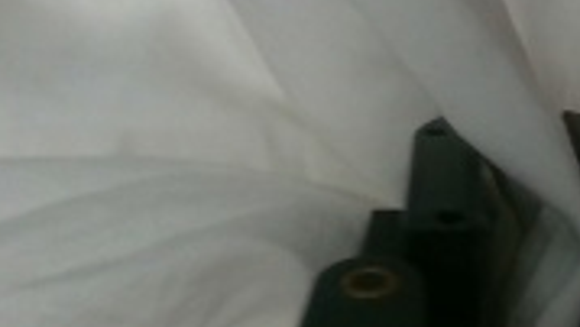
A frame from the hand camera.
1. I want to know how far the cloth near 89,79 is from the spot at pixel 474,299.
13.3 centimeters
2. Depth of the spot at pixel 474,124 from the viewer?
11.2 centimeters
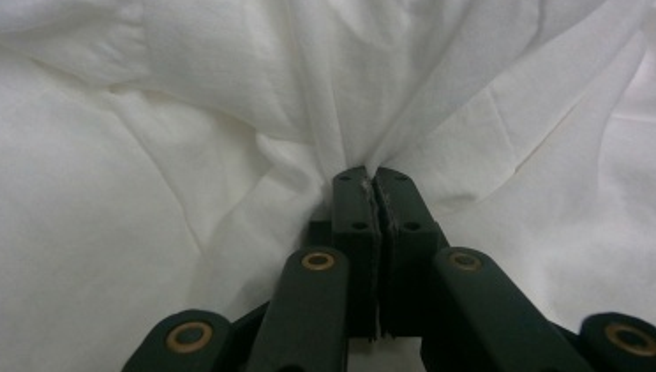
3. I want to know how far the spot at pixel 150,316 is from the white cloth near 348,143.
7.2 centimeters
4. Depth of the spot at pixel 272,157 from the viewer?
11.2 centimeters
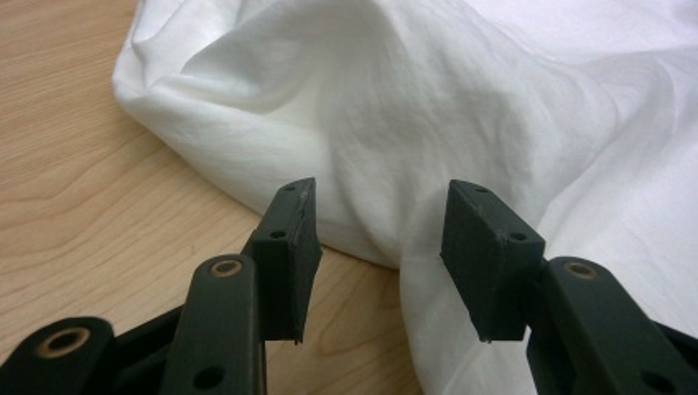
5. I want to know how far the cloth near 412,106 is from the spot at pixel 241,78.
7.4 centimeters
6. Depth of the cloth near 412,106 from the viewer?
11.4 centimeters
